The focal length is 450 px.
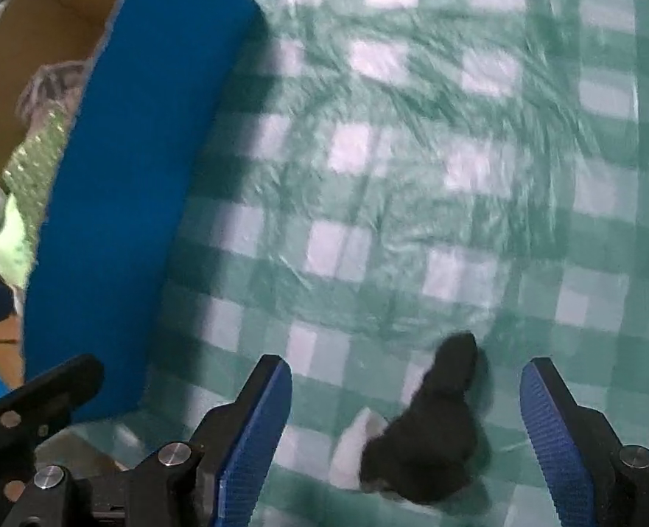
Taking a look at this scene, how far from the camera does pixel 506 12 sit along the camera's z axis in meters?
0.226

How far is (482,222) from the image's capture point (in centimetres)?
22.2

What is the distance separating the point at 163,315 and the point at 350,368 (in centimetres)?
13.6

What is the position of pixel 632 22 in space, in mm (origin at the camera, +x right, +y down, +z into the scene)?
(176, -146, 196)

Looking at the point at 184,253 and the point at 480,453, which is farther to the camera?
the point at 184,253

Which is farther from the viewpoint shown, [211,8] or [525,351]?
[211,8]

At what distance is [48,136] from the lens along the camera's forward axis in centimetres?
29.0

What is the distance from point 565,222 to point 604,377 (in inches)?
3.24

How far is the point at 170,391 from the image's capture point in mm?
286

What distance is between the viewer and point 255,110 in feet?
0.929

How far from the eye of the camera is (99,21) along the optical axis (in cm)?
36.0

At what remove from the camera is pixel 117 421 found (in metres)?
0.303

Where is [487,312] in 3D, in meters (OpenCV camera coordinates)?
(0.081, 0.025, 0.217)

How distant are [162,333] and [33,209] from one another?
137 mm

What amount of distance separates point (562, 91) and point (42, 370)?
12.58 inches

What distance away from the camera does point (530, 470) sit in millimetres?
198

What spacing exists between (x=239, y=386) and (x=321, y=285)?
0.081 meters

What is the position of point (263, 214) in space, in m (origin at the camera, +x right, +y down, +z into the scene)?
(-0.037, -0.029, 0.271)

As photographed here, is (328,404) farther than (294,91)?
No

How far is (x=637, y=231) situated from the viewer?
190 mm

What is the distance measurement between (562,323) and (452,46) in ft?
0.553
